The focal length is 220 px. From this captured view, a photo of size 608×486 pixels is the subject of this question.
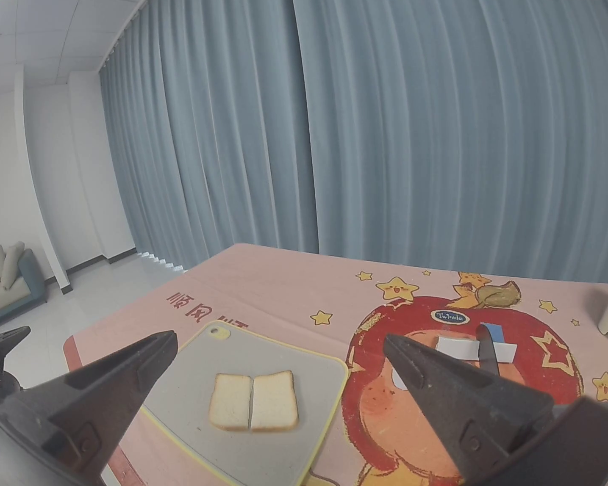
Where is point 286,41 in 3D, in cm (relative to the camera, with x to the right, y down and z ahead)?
(-6.1, -94.2, 78.5)

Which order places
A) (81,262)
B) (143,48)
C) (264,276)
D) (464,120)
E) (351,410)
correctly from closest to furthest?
1. (351,410)
2. (264,276)
3. (464,120)
4. (143,48)
5. (81,262)

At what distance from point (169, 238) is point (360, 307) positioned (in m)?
2.22

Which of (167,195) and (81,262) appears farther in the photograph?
(81,262)

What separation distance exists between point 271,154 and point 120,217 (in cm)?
287.8

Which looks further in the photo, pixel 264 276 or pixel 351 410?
pixel 264 276

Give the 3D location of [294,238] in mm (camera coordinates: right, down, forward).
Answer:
(-54, -26, 1238)

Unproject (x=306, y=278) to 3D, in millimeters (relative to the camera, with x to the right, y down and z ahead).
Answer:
(7, 81, 503)

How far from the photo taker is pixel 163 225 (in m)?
1.99

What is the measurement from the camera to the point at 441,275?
445mm

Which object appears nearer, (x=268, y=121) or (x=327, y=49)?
(x=327, y=49)

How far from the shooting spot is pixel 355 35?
0.69 meters

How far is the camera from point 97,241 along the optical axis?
2448mm

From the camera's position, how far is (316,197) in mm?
1029

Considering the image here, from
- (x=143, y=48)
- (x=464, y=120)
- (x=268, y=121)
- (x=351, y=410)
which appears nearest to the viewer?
(x=351, y=410)

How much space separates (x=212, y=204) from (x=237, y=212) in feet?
0.77

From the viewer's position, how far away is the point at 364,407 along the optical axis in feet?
0.73

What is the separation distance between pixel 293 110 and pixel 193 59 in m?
0.91

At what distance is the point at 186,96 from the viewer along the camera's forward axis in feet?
3.94

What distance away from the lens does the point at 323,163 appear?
97.1 centimetres

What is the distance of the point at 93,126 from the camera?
1.91m

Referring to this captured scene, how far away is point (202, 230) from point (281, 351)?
1.57 m

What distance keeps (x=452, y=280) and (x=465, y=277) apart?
0.119 ft
